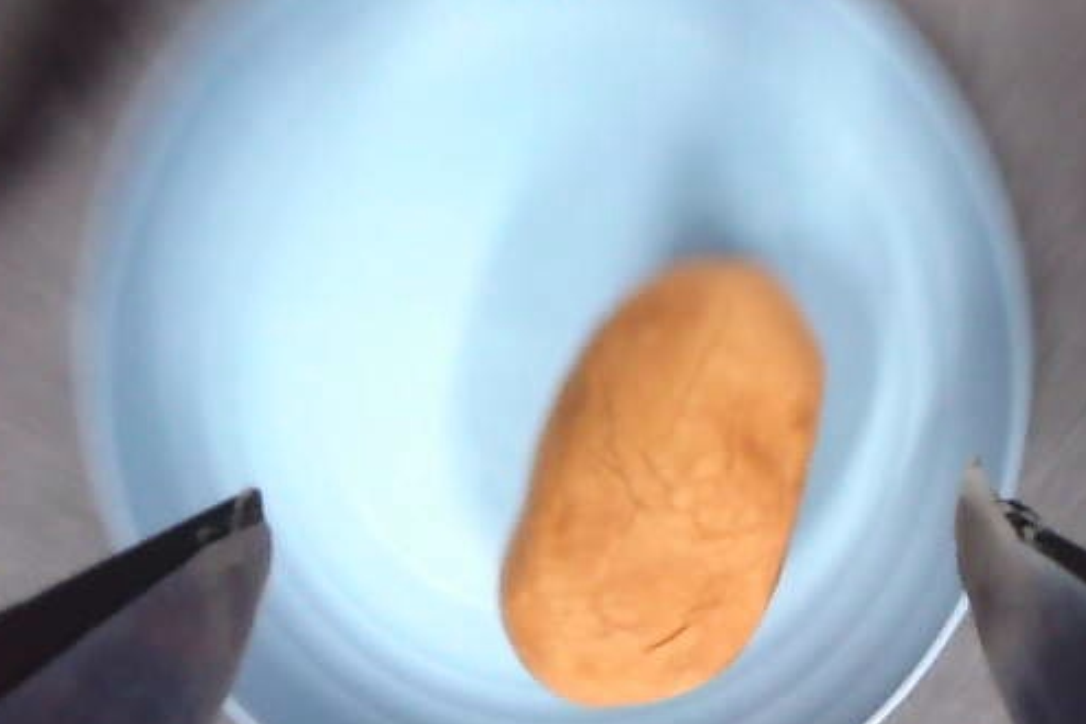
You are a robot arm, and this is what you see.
Query: would the potato be more than 1 inch across
Reply YES or NO.
Result: YES.
Query: Can u tell how long the potato is
Use inches. Tell me briefly.
Result: At its longest, the potato measures roughly 3.4 inches.
Query: Say which is nearer to the lens: the plate or the potato. Tell me briefly.
Result: Of the plate and the potato, the shallower in depth is the potato.
